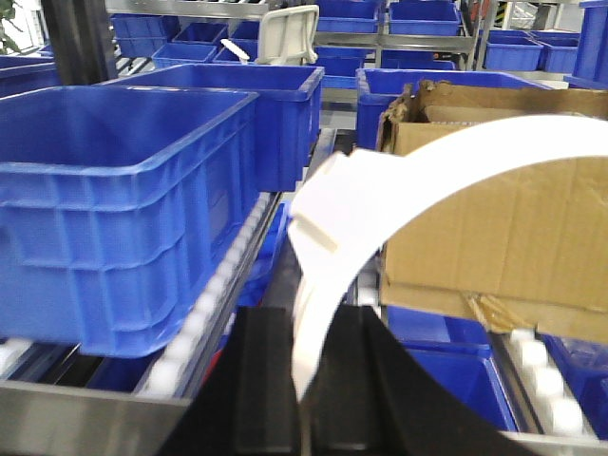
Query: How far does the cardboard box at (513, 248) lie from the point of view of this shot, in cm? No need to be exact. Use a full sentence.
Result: The depth of the cardboard box at (513, 248) is 42 centimeters.
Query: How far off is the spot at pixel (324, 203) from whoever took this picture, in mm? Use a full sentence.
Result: Relative to the camera, the spot at pixel (324, 203) sits at a depth of 108 millimeters.
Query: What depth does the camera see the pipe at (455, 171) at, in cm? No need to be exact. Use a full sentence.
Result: Along the camera's viewing axis, the pipe at (455, 171) is 10 centimeters out.
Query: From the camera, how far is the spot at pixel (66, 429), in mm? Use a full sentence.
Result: The distance between the lens and the spot at pixel (66, 429) is 317 millimeters.
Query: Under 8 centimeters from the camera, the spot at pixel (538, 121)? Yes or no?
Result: no
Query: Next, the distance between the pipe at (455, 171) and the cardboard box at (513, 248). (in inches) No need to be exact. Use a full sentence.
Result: Measured point to point, the pipe at (455, 171) and the cardboard box at (513, 248) are 14 inches apart.
